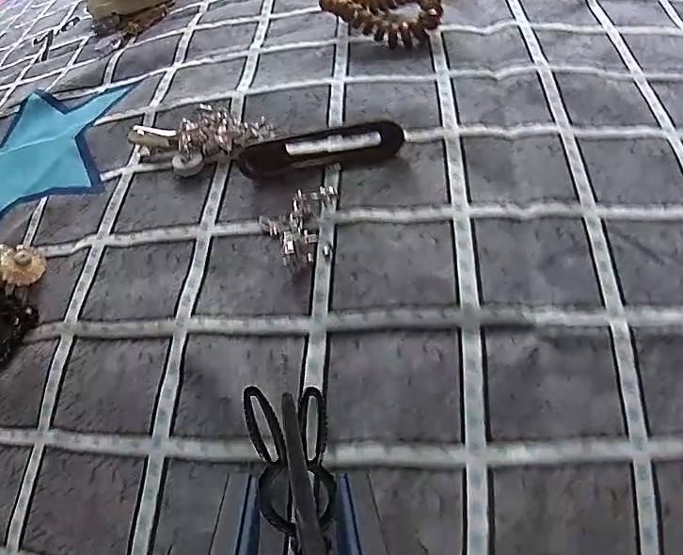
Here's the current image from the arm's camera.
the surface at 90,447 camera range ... 154 millimeters
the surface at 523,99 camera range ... 212 millimeters
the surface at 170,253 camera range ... 195 millimeters
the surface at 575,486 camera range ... 125 millimeters
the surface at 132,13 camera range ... 343 millimeters
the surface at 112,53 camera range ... 310 millimeters
